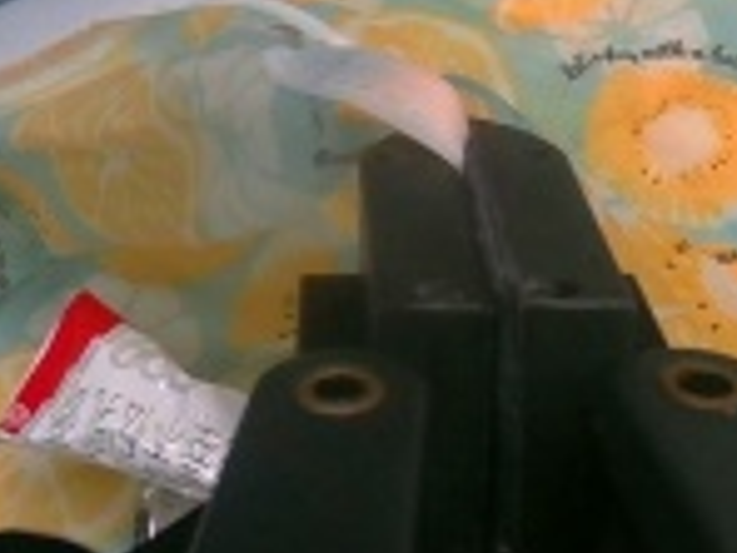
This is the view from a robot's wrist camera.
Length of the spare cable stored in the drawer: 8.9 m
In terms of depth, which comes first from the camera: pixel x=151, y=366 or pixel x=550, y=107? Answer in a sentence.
Looking at pixel x=151, y=366 and pixel x=550, y=107, the camera sits closer to pixel x=151, y=366.

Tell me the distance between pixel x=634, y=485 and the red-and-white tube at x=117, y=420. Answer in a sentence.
distance from pixel x=634, y=485 to the red-and-white tube at x=117, y=420 is roughly 131 mm

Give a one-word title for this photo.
Gripper

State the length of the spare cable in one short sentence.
The spare cable is 8.9 m long.

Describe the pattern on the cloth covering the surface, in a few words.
Fruit slices on pale teal

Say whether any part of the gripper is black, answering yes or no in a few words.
Yes, it's black.

